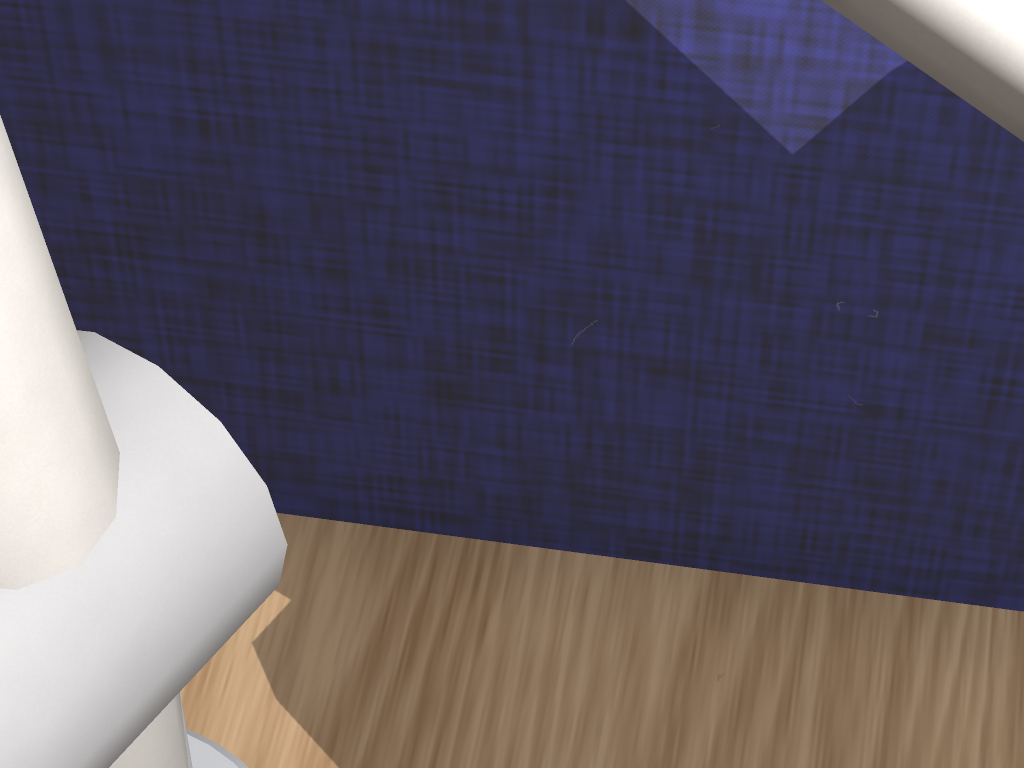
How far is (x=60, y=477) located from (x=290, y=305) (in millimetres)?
245

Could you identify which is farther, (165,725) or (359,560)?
(359,560)

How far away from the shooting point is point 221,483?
2.425ft

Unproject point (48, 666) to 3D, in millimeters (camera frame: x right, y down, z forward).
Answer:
(-121, 74, 699)

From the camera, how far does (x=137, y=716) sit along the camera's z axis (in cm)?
73.4

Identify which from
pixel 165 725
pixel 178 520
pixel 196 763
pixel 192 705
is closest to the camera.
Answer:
pixel 178 520

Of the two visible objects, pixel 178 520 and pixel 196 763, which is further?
pixel 196 763

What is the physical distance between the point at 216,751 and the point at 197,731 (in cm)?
4.9

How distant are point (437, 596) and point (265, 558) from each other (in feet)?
0.779

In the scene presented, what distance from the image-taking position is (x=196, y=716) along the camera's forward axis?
0.953 metres

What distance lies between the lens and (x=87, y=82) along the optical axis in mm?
864

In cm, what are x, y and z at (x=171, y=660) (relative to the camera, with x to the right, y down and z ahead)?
(-9.4, 7.6, 73.4)

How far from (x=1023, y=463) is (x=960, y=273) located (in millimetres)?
95

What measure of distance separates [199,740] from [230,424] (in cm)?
13.1

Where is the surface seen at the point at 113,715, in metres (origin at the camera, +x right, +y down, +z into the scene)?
(-0.108, 0.089, 0.720)

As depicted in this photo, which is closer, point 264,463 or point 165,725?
point 165,725

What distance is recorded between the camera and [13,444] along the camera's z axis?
2.211 feet

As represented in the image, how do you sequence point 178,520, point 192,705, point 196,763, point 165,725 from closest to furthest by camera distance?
point 178,520
point 165,725
point 196,763
point 192,705

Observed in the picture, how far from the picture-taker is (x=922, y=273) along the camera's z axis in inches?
34.00

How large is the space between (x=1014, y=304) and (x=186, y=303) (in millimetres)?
286

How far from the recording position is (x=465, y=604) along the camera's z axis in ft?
3.235

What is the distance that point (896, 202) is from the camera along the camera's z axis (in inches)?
33.17

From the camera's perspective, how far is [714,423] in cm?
93.5
